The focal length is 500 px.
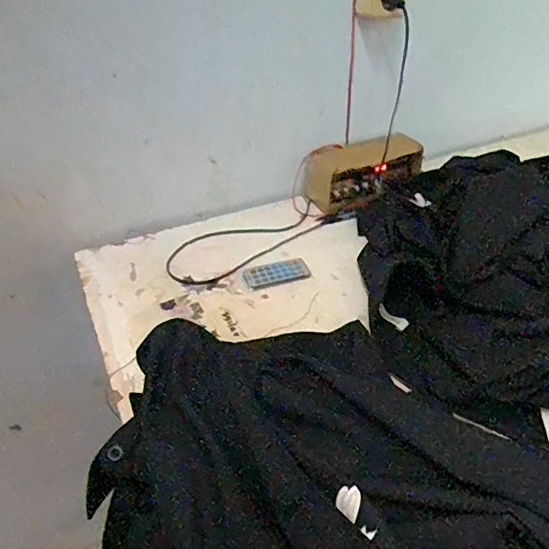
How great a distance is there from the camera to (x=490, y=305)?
0.53 metres

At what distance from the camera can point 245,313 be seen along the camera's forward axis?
613 mm

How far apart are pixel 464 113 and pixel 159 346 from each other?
2.513ft

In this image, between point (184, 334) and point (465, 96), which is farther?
point (465, 96)

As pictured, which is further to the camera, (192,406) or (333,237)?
(333,237)

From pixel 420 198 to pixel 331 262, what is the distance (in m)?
0.17

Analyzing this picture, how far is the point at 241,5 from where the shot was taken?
2.091 feet

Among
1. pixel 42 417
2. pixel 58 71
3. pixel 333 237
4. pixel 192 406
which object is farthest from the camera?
pixel 42 417

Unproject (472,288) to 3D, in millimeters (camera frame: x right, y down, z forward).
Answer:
(218, 16, 552)

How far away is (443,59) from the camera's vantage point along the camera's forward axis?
0.85 metres

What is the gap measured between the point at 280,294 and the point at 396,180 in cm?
29.6

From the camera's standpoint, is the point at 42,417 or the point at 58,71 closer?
the point at 58,71

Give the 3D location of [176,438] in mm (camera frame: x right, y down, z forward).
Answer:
(-74, 123, 377)

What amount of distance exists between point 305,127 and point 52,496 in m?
0.87

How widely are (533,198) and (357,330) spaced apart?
0.29m

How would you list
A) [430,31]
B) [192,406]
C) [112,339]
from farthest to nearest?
1. [430,31]
2. [112,339]
3. [192,406]

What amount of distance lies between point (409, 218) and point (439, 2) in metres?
0.37

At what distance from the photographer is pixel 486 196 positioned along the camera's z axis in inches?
25.84

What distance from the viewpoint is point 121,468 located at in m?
0.37

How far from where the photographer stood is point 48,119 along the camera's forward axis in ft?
1.83

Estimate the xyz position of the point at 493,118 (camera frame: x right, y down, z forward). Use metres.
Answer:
(0.421, -0.300, 0.963)

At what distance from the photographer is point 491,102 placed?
94.6 cm

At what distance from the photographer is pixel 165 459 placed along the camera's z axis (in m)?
0.37
